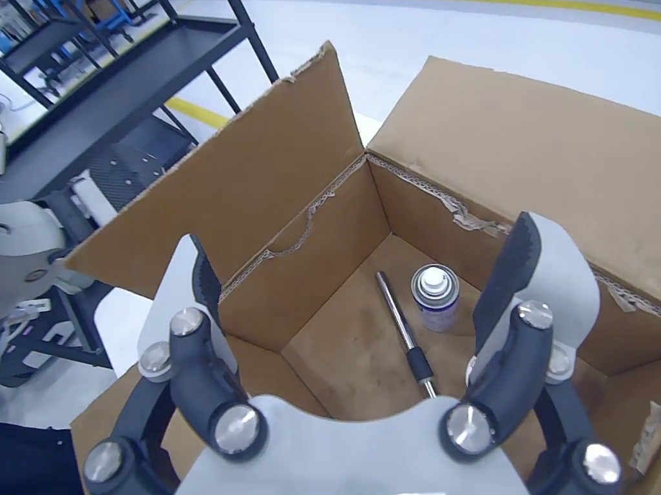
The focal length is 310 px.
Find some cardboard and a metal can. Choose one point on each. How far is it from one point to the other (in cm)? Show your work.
Cardboard: pixel (295, 214), depth ≈ 29.9 cm
Metal can: pixel (435, 287), depth ≈ 27.5 cm
Difference across the image ≈ 14.4 cm
Depth difference = 29.9 − 27.5 = 2.4 cm
Distance = √(difference across the image² + depth difference²) = √(14.4² + 2.4²) = 14.6 cm
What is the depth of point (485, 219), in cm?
25.9
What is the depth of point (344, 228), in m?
0.364
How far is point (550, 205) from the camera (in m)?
0.236
